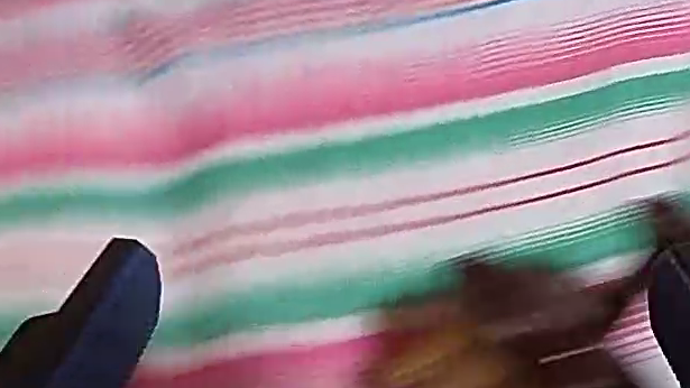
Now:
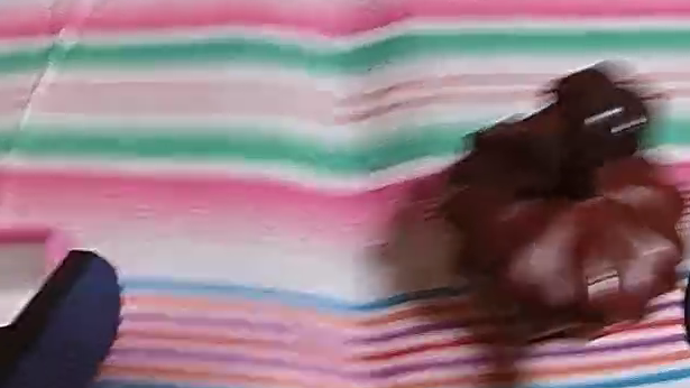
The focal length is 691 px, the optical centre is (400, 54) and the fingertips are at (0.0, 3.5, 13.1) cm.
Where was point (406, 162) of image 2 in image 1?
[230, 333]
